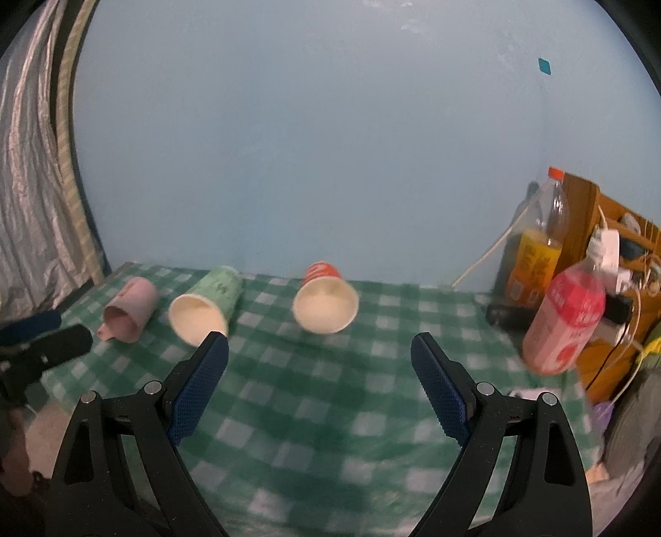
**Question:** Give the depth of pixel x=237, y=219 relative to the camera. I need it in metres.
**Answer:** 0.454

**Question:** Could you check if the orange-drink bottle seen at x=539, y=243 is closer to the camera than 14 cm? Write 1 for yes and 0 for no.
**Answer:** 0

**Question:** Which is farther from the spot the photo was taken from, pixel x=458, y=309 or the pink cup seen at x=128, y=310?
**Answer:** pixel x=458, y=309

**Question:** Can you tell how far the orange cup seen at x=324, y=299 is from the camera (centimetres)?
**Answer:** 37.3

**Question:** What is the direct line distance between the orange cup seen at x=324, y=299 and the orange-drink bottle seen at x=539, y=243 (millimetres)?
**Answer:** 365

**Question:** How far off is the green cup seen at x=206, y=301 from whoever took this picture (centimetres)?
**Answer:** 29.4

